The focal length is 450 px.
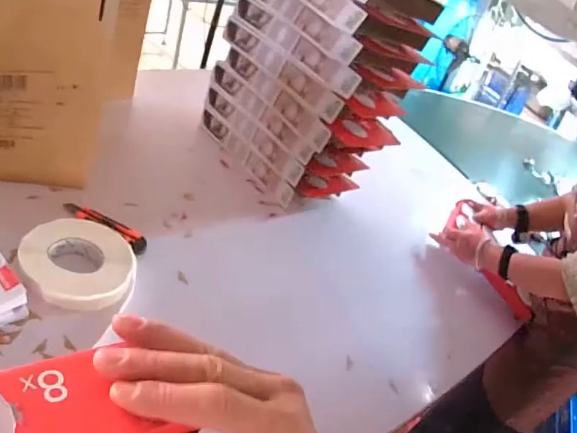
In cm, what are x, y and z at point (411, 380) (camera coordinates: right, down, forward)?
(22.9, 26.7, 72.7)

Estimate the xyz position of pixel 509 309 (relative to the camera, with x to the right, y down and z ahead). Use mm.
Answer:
(576, 196, 1023)

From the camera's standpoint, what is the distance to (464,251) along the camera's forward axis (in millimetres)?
1007

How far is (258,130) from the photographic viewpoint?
972mm

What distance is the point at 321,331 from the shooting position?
28.31 inches

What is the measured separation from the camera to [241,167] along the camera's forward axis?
101.5 cm

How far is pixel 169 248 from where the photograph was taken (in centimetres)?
73.5

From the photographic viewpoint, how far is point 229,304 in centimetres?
69.0

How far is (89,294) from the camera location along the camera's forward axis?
1.926 feet

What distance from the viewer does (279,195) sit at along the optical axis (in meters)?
0.961

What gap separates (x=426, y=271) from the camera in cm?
100.2
